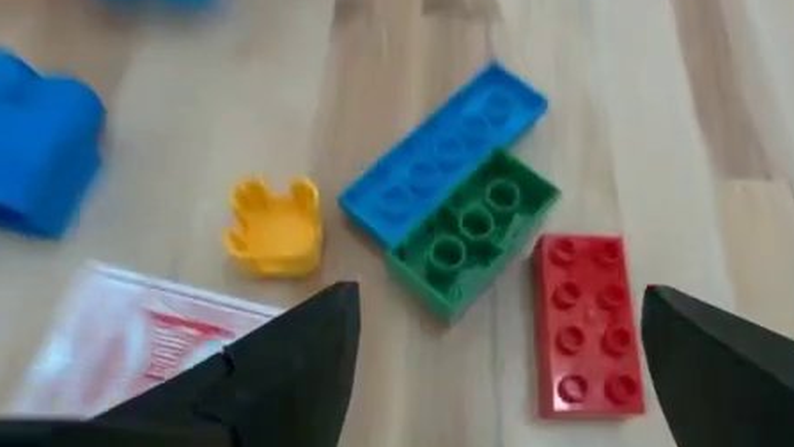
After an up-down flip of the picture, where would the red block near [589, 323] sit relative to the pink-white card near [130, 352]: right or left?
Right.
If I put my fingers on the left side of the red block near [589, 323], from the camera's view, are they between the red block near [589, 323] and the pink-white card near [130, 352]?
Yes.
